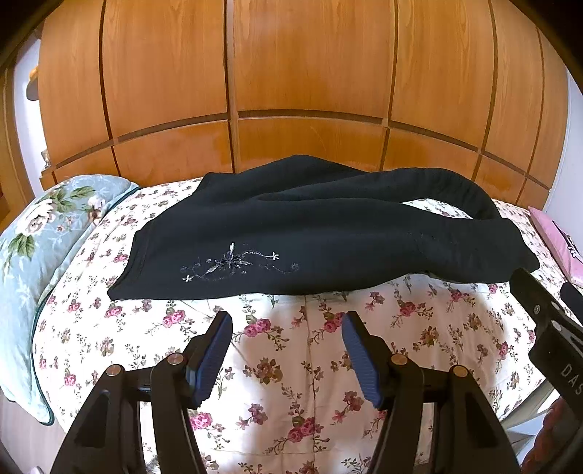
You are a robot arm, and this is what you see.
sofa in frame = no
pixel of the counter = no counter in this image
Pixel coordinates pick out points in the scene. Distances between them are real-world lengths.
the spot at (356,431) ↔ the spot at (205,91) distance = 25.8 inches
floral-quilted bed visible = yes
